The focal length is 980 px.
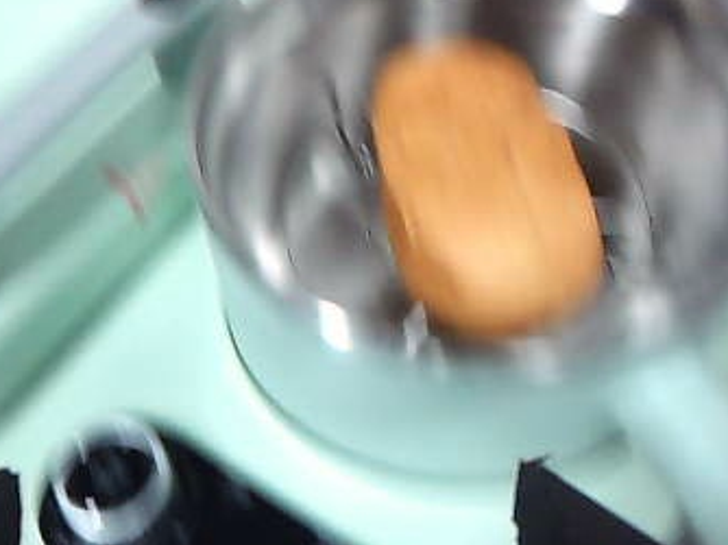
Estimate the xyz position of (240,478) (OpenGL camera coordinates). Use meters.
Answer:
(-0.037, -0.062, -0.293)

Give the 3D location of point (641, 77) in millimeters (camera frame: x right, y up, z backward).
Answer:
(77, 55, -284)

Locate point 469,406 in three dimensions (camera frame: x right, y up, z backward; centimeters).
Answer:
(2.5, -3.2, -23.6)

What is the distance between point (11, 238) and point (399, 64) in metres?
0.128

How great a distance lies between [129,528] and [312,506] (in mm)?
54

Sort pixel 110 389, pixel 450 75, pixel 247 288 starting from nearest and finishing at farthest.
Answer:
pixel 247 288 → pixel 450 75 → pixel 110 389

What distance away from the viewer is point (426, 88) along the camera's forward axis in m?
0.271

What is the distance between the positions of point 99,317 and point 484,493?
13.5 centimetres

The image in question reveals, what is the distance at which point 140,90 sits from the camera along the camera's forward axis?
326mm

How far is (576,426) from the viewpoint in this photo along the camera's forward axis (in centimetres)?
25.3

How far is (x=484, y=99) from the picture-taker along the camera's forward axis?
0.875ft

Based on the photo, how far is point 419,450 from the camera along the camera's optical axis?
267mm

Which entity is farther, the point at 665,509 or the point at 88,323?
the point at 88,323

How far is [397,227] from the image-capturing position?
261 millimetres

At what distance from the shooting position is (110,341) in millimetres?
316

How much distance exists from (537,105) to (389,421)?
0.303 ft

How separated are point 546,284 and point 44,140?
0.480ft

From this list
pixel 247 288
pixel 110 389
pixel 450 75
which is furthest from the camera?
pixel 110 389

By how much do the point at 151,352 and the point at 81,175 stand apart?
0.061 meters

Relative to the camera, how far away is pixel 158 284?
1.078ft

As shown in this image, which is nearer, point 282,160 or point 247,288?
point 247,288

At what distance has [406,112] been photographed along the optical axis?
0.268m

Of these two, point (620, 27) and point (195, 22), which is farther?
point (195, 22)
